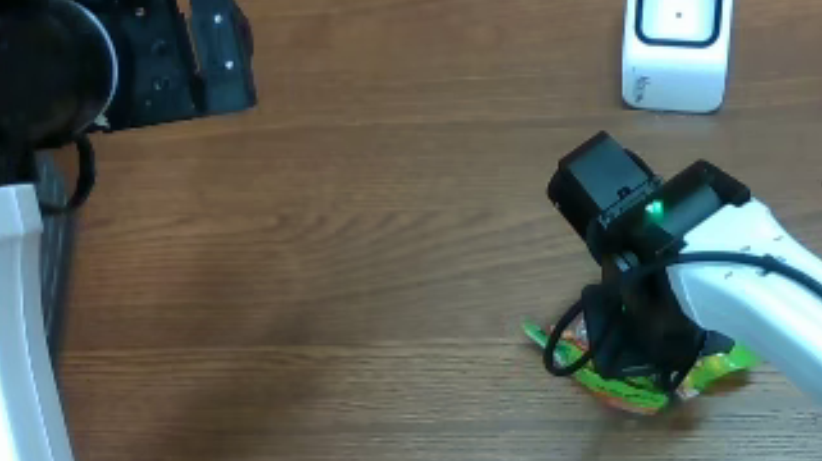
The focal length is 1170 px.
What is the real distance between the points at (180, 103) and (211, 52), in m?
0.031
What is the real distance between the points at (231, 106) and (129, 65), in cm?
4.9
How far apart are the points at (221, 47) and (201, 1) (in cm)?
2.4
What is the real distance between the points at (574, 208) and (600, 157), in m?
0.039
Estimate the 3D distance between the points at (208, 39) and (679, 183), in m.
0.266
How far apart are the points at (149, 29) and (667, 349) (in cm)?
40.7
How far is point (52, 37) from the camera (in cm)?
46.3
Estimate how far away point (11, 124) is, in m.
0.392
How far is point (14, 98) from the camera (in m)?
0.397
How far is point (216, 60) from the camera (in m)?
0.550
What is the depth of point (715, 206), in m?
0.646
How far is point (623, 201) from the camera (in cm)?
72.4
